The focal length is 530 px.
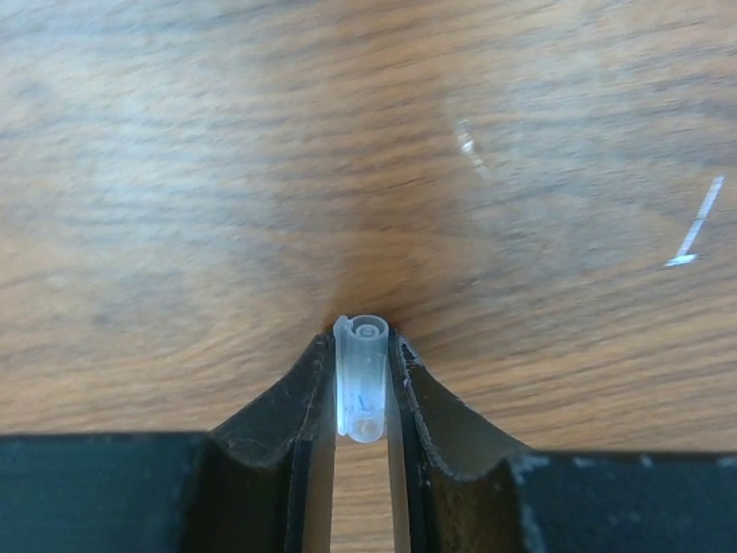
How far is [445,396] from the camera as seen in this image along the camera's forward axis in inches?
3.85

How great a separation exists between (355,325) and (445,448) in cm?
7.5

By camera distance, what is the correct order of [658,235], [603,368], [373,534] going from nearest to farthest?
1. [658,235]
2. [603,368]
3. [373,534]

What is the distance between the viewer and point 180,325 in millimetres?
151

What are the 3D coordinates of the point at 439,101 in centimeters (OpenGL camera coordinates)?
(1.6, 3.8, -11.6)

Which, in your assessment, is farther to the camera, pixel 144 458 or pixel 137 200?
pixel 137 200

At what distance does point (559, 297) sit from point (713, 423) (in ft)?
0.235

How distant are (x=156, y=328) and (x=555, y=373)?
0.116 metres

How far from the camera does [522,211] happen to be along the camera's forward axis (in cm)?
12.9

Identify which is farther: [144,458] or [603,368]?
[603,368]

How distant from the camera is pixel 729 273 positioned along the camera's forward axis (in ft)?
0.442

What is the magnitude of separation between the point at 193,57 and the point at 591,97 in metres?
0.086

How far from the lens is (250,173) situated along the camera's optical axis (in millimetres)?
127

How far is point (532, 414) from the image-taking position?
0.532 feet

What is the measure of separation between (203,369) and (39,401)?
5.9cm

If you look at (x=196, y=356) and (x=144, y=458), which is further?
(x=196, y=356)

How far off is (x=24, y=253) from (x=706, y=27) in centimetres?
17.1

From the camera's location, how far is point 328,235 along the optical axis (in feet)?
0.440

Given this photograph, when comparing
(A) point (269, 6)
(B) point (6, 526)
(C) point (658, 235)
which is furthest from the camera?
(C) point (658, 235)

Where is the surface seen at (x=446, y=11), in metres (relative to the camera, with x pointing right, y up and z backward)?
(0.016, 0.054, -0.107)

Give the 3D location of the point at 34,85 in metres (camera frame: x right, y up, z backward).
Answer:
(-0.076, 0.043, -0.118)

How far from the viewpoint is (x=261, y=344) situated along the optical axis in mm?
153

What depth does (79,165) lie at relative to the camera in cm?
12.8
